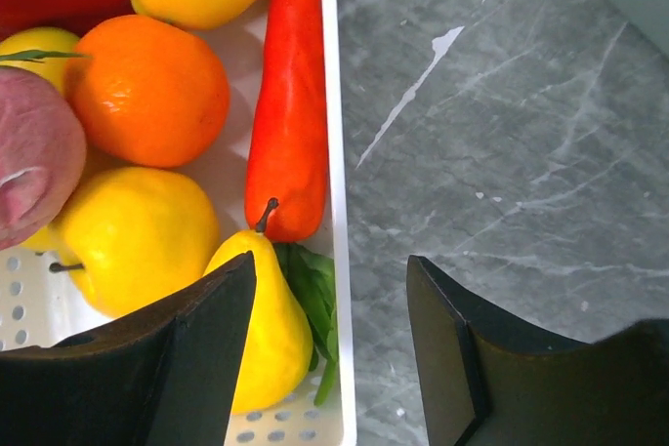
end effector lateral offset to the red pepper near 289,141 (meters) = 0.024 left
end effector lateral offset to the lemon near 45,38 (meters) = 0.143 left
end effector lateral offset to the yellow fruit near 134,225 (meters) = 0.089 left
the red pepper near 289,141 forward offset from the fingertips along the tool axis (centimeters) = 8.3
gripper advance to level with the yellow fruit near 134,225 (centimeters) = 3.3
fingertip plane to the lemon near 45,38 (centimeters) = 11.5
